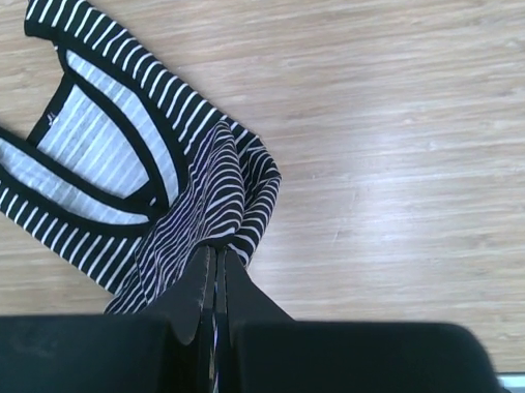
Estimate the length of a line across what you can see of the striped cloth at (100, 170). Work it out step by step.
Actual size ≈ 18.3 cm
Endpoints: (42, 242), (177, 76)
Size in pixels = √((177 - 42)² + (242 - 76)²) = 214 px
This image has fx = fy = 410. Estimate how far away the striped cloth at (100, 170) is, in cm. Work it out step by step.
Distance = focal length × actual size / size in pixels = 410 × 18.3 / 214 = 35.1 cm
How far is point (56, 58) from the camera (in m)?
0.327
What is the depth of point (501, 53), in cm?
28.6
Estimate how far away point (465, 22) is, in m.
0.285
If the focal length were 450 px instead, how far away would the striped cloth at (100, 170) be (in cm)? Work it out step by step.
Distance = focal length × actual size / size in pixels = 450 × 18.3 / 214 = 38.5 cm
